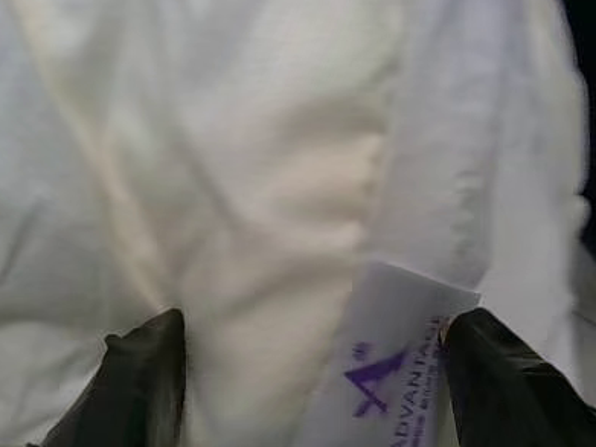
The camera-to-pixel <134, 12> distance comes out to 10.2 centimetres.
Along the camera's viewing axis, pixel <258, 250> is 9.4 centimetres out.
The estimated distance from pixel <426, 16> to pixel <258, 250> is 4.8 centimetres.
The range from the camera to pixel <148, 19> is 10.2 centimetres.
